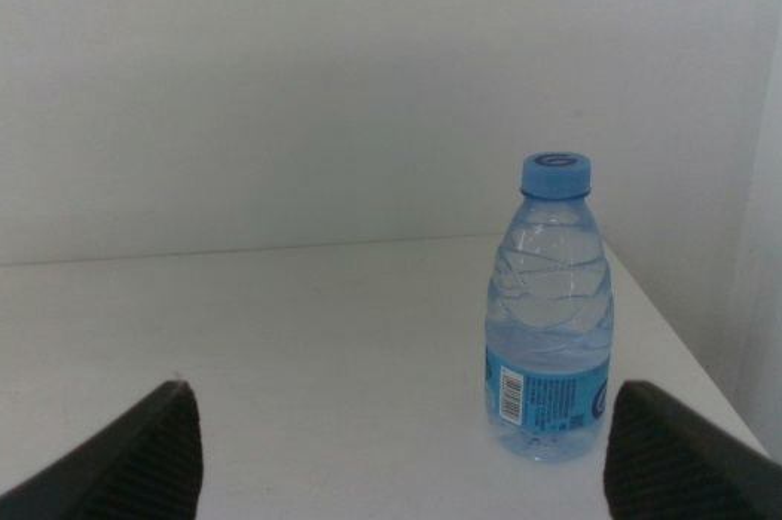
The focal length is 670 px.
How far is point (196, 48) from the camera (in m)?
0.58
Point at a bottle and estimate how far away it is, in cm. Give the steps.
Position in the image: (549, 321)
Edges: (549, 153), (549, 461)
Size in pixels = 461 - 153 = 308 px
Real size ≈ 16.5 cm
Distance = focal length * real size / size in pixels = 670 * 16.5 / 308 = 35.9 cm
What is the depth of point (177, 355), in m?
0.48
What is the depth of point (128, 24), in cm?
56.6
